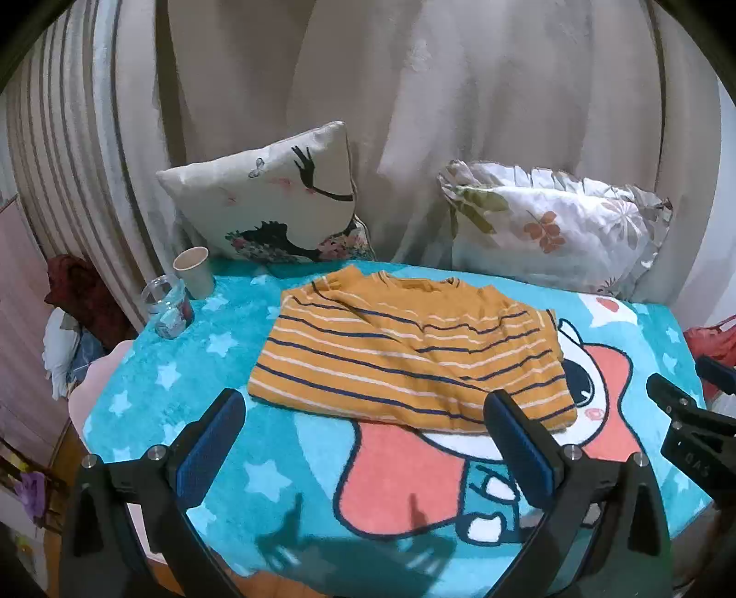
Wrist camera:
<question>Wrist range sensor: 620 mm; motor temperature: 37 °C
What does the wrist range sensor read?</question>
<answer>620 mm</answer>
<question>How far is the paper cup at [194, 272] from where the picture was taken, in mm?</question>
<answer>447 millimeters</answer>
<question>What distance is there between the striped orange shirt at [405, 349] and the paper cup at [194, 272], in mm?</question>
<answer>393 millimeters</answer>
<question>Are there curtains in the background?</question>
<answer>Yes, curtains hang behind the table.</answer>
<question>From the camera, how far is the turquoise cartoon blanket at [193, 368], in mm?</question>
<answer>379 millimeters</answer>
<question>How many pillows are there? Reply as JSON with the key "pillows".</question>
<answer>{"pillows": 2}</answer>
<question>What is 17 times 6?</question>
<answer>It is 102.</answer>
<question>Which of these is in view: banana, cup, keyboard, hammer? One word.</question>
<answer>Cup</answer>
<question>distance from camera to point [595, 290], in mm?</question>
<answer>447 millimeters</answer>
